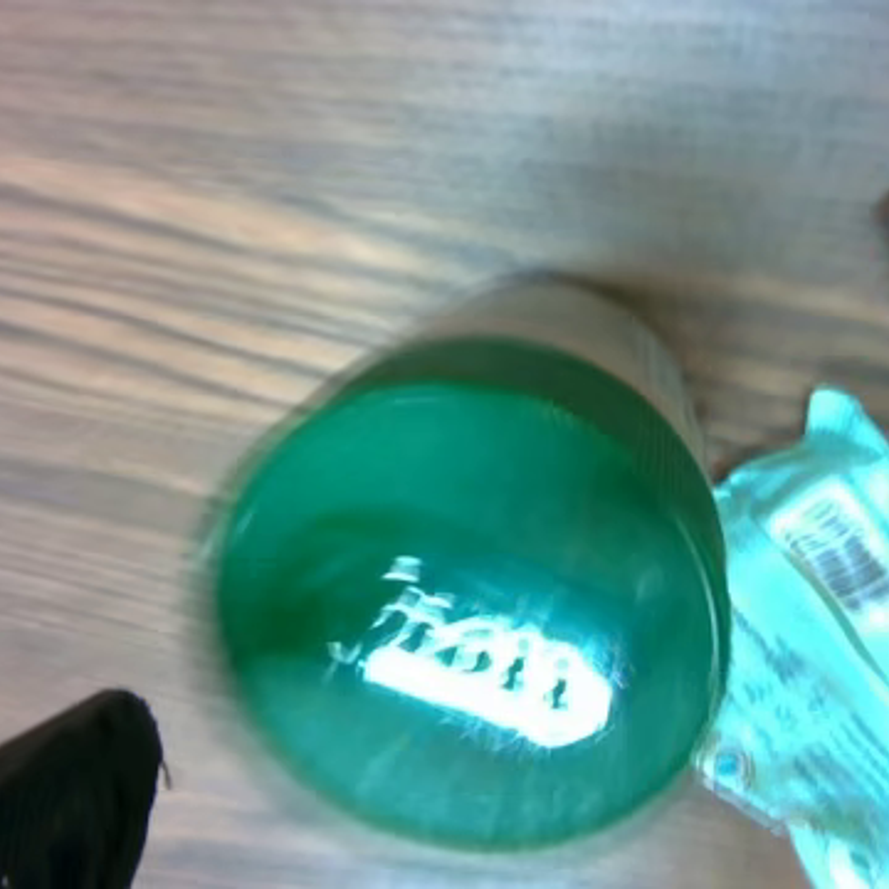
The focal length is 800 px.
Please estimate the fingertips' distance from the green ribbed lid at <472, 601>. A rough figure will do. The fingertips are 2 cm from the green ribbed lid at <472, 601>.
